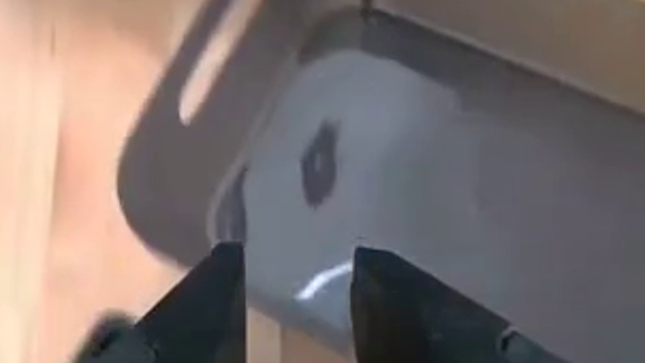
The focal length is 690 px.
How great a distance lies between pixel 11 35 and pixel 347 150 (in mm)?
154

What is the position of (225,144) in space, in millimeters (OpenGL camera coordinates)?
(-37, 14, -254)

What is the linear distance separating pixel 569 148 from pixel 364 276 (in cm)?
18.6

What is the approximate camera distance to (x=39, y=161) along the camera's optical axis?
0.267 m

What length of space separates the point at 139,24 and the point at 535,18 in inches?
6.11

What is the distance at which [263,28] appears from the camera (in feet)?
0.815

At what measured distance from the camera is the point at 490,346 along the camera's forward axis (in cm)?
7.5

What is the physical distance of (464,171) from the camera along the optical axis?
26.3cm

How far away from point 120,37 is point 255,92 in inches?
2.72

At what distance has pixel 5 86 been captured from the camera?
10.91 inches

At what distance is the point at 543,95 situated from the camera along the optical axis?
10.64 inches

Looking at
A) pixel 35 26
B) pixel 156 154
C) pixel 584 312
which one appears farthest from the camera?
pixel 35 26

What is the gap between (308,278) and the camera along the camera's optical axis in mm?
253

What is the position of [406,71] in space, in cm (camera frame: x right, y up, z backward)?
(3.2, 4.3, -27.3)

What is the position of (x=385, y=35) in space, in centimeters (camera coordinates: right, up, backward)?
(2.4, 5.9, -27.8)

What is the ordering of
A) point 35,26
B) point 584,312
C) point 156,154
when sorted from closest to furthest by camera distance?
point 156,154 → point 584,312 → point 35,26

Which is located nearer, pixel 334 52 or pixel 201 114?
pixel 201 114

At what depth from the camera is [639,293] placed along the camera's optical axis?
25.1 centimetres

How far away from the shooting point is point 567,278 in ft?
0.829

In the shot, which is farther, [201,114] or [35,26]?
[35,26]

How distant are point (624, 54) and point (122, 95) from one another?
0.190 meters

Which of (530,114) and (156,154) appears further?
(530,114)

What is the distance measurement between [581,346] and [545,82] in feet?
0.318
